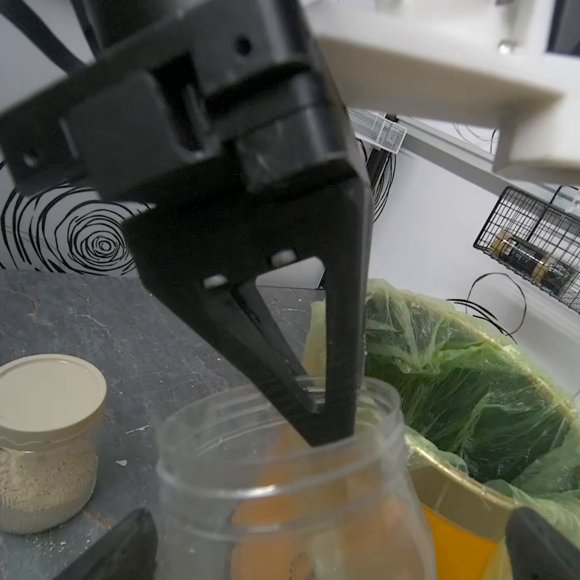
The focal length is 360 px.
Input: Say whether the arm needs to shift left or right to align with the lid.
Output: left
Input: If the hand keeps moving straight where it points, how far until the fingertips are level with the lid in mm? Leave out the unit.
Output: 158
